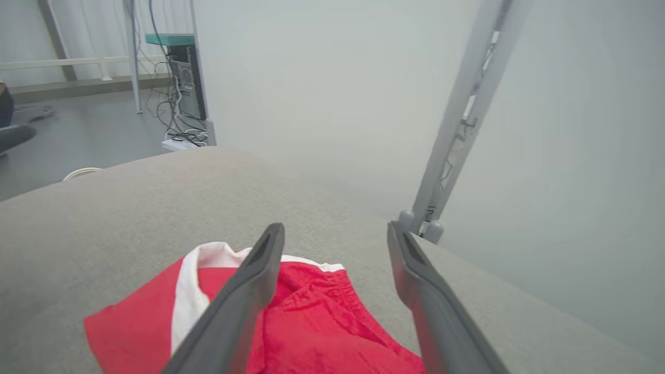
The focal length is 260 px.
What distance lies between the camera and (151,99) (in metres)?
1.76

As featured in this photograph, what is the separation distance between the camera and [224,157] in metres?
0.55

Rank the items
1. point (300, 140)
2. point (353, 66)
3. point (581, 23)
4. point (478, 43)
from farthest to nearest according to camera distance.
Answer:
point (300, 140), point (353, 66), point (478, 43), point (581, 23)

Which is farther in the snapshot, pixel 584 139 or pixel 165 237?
pixel 584 139

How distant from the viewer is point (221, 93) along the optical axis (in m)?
1.03

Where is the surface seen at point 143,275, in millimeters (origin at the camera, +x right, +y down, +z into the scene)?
(-199, 95, 267)

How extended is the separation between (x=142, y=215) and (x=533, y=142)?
659 millimetres

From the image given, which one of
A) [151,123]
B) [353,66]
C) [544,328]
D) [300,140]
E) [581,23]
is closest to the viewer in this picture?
[544,328]

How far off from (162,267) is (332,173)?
57.6cm

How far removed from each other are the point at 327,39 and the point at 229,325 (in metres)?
0.72

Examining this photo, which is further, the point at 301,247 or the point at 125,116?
the point at 125,116

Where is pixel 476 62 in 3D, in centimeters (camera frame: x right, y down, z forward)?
(27.6, -23.5, 48.1)

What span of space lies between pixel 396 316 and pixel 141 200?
15.05 inches

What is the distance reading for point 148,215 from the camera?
0.35 m

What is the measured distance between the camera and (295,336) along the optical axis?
0.608 feet

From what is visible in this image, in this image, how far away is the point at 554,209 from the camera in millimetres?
482

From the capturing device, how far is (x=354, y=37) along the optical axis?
1.986 ft

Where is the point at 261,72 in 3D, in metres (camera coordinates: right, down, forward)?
(-0.231, -0.374, 0.841)

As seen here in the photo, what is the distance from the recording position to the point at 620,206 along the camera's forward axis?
0.42 meters

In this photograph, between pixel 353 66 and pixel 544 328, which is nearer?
pixel 544 328

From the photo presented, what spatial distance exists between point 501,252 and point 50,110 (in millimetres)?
2343

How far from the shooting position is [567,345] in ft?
0.89

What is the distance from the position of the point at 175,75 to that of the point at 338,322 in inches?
60.35
